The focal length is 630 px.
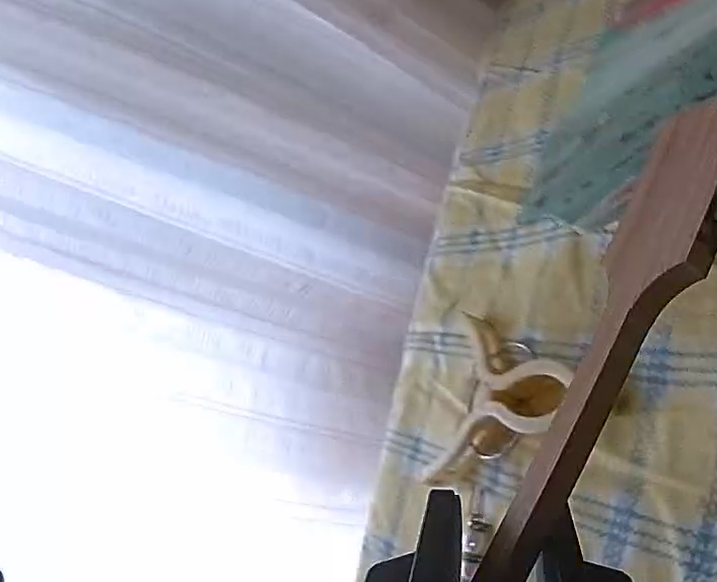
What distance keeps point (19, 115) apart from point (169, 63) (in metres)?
0.105

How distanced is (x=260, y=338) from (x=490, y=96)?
9.77 inches

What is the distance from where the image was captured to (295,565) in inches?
19.14

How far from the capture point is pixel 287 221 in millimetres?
438

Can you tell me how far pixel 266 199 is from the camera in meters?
0.429

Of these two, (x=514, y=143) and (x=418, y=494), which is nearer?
(x=418, y=494)

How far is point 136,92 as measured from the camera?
35.6 centimetres

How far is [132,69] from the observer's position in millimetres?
344

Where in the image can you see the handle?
(613, 366)

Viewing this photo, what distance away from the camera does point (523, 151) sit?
26.4 centimetres

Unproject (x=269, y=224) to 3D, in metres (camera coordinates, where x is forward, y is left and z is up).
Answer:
(0.431, 0.063, 0.046)

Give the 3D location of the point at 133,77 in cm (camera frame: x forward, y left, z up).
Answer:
(34.8, 14.1, 12.9)

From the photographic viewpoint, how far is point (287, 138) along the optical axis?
0.396 meters

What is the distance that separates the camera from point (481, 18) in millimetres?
344

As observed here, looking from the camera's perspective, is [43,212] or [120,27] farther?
[43,212]

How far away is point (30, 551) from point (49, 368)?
138 millimetres

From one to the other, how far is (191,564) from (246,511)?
0.210 ft

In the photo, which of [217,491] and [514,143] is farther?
[217,491]
